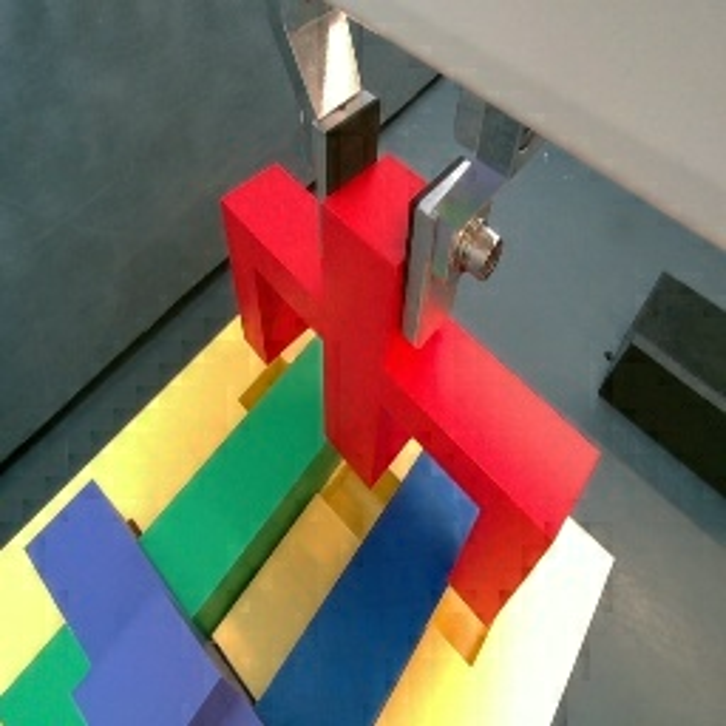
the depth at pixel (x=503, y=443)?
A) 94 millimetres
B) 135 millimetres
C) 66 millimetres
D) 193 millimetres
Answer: B)
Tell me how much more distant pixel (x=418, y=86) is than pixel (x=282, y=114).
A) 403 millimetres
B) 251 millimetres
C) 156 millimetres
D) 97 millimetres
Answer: D)
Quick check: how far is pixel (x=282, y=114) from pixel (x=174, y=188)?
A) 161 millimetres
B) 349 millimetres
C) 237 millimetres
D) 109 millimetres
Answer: D)
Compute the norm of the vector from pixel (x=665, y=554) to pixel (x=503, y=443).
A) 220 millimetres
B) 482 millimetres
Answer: A)
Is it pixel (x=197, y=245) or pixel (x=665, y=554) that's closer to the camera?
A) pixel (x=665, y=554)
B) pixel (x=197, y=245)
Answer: A)
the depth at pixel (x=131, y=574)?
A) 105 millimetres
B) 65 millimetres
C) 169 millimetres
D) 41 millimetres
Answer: C)
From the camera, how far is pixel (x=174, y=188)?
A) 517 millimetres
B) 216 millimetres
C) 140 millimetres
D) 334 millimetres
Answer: D)
